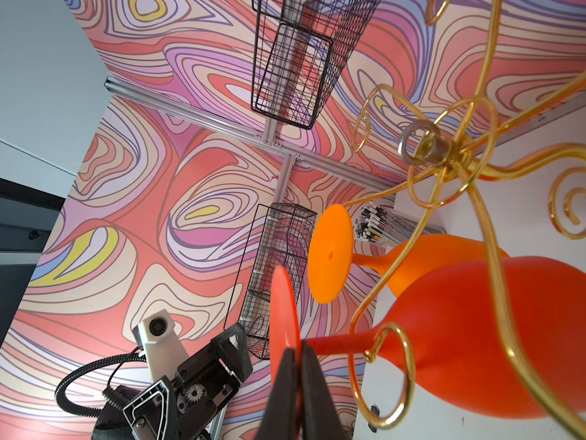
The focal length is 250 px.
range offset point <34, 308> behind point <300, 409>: 57 cm
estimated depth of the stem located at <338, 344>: 11 cm
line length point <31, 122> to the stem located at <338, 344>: 244 cm
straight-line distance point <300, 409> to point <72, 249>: 85 cm
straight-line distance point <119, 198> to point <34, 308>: 33 cm
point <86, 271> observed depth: 67 cm
